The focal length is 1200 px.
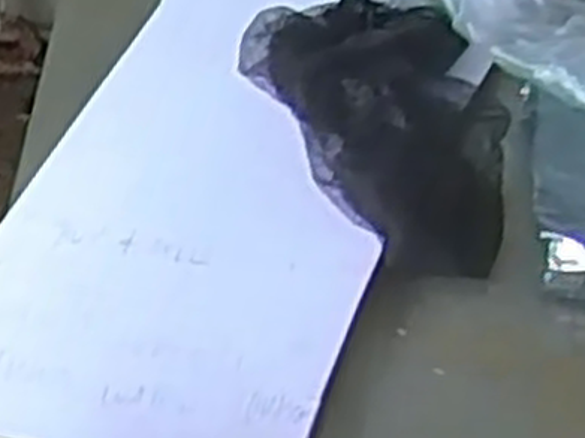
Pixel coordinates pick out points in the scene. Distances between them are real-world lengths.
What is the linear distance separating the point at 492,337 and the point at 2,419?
0.759 ft

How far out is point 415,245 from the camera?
23.41 inches

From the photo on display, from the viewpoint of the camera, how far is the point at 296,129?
64.7 cm

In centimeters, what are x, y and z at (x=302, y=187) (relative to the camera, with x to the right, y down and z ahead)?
(0.5, -1.6, 61.7)

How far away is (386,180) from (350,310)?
0.068m

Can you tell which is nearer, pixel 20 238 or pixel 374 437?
pixel 374 437

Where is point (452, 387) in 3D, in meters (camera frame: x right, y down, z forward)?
(0.071, 0.076, 0.551)

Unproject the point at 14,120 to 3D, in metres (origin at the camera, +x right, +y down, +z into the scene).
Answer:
(-0.466, -0.165, 1.971)

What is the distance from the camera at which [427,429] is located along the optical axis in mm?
531

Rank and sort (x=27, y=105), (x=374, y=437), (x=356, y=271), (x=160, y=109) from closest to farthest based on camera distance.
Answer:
(x=374, y=437) → (x=356, y=271) → (x=160, y=109) → (x=27, y=105)

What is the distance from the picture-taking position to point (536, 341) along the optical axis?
57.6 cm

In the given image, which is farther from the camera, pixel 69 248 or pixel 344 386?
pixel 69 248

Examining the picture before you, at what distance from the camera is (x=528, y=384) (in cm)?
55.4

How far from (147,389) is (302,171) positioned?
0.477ft

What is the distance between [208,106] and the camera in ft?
2.242

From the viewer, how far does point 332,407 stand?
0.539 meters

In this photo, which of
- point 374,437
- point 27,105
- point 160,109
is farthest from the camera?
point 27,105

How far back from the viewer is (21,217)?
2.099ft

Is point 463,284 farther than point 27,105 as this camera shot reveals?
No

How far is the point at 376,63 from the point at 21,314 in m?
0.223

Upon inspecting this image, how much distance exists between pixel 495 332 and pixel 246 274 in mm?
122

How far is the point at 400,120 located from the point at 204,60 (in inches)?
6.38

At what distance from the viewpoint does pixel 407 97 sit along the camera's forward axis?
2.006 ft
